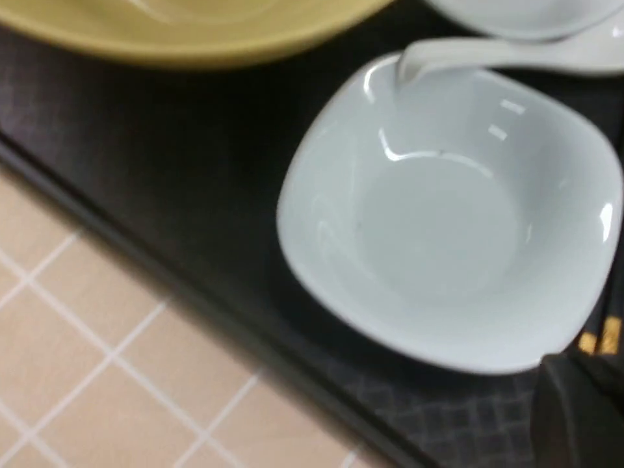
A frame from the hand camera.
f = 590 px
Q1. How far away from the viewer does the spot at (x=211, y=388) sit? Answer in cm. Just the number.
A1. 22.7

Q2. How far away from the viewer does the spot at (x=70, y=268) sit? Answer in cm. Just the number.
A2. 24.5

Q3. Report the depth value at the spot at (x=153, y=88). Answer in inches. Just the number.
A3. 10.8

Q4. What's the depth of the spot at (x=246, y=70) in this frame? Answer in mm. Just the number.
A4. 279

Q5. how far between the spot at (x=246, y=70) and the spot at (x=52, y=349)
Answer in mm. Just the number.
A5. 145

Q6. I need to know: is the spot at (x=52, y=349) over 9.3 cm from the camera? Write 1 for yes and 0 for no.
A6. 1

